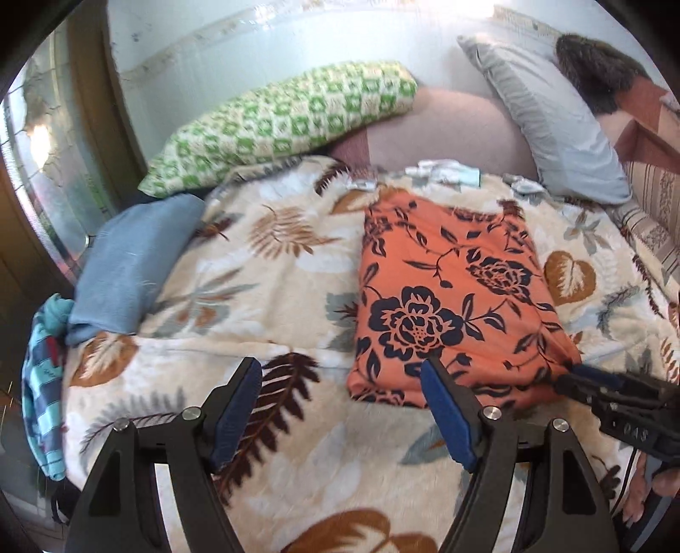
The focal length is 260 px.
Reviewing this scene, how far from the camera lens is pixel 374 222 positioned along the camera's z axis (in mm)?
315

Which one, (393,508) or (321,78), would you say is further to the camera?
(321,78)

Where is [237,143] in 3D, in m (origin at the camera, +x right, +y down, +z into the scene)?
(-0.216, -0.318, 0.462)

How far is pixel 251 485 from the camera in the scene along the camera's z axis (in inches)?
6.72

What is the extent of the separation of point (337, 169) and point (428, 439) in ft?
1.835

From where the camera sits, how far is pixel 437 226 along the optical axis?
0.315 metres

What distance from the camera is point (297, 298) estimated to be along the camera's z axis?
32.0 cm

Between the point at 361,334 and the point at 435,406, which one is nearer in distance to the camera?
the point at 435,406

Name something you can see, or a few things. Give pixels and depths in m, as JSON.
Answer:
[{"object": "folded blue cloth", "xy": [132, 264], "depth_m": 0.330}, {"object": "leaf-print blanket", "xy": [272, 272], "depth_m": 0.355}, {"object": "orange floral garment", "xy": [451, 298], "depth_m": 0.221}, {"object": "green checked pillow", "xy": [276, 123], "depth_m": 0.454}]

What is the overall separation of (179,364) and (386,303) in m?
0.240

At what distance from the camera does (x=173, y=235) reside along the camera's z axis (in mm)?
397

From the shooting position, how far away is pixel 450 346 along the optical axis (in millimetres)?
199

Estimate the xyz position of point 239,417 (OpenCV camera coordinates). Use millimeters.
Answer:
(-36, 44, 81)

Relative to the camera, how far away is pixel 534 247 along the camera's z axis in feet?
0.859

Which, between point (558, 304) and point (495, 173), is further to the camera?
point (495, 173)

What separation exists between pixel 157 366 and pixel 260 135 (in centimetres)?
47.4

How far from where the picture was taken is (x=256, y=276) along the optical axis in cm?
35.4

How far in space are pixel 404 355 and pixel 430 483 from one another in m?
0.116
